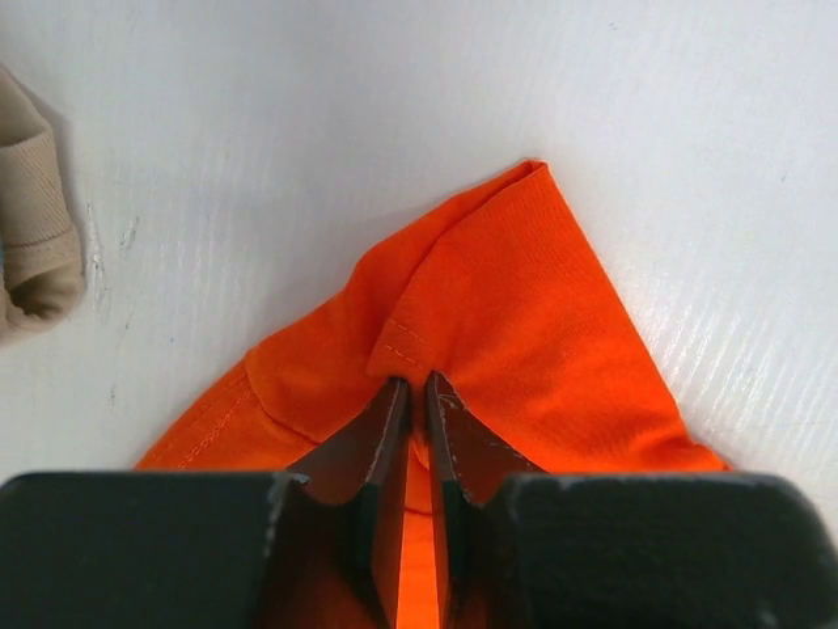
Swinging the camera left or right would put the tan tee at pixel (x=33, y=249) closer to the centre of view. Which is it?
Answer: left
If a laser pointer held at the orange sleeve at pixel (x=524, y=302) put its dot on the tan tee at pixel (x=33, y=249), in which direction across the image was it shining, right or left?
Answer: left
